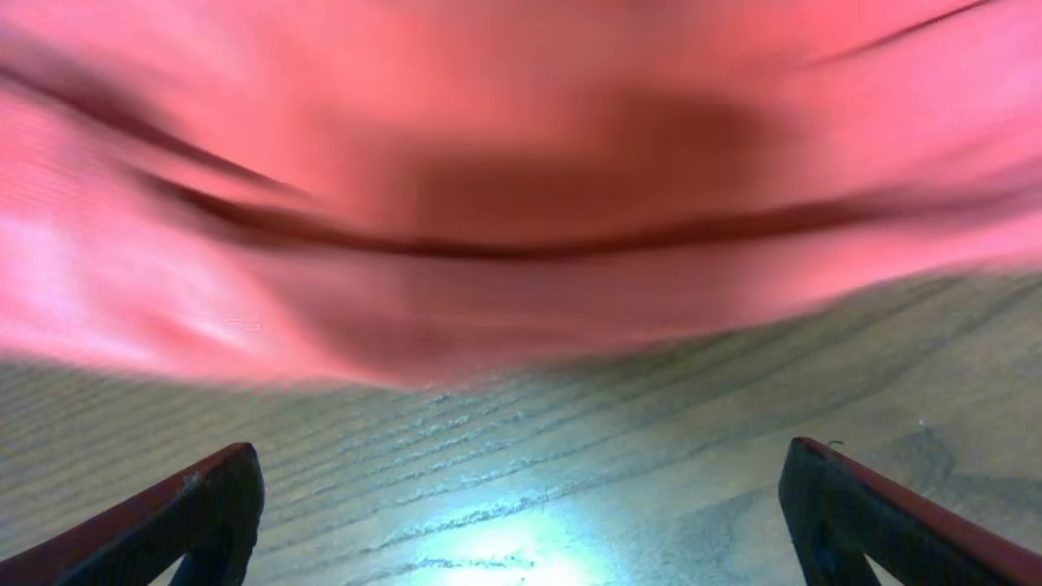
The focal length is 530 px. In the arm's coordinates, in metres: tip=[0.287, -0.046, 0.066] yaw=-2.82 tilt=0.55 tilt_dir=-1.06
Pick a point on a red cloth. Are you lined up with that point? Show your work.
Red cloth: at (363, 189)
Going straight down, the gripper lands at: (542, 424)
Error right in the image ≈ -0.060 m
Error up in the image ≈ 0.077 m
Image right, in the arm's axes = (cos(yaw), sin(yaw)) = (cos(-2.82), sin(-2.82)) = (-0.949, -0.316)
Image up, in the arm's axes = (-sin(yaw), cos(yaw)) = (0.316, -0.949)
Move = error right × image right + error up × image up = -0.060 × (-0.949, -0.316) + 0.077 × (0.316, -0.949) = (0.081, -0.054) m
Target = tip + move = (0.287, -0.046) + (0.081, -0.054) = (0.368, -0.100) m
Distance to move = √(0.081² + (-0.054)²) = 0.097 m
Lined up (within 0.02 m)? 0.097 ≥ 0.02, so no
